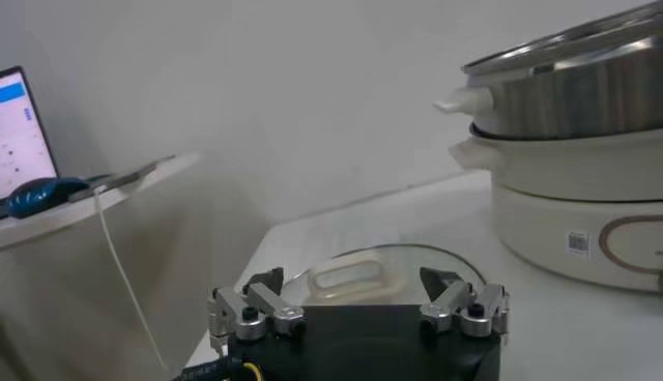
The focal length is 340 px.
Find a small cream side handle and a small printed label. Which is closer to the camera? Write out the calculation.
Small cream side handle: pixel (470, 100), depth ≈ 33.4 cm
Small printed label: pixel (576, 242), depth ≈ 30.1 cm
Comparison: 30.1 < 33.4
Answer: small printed label
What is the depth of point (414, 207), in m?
0.62
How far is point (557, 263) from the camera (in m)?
0.33
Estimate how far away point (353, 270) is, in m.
0.37
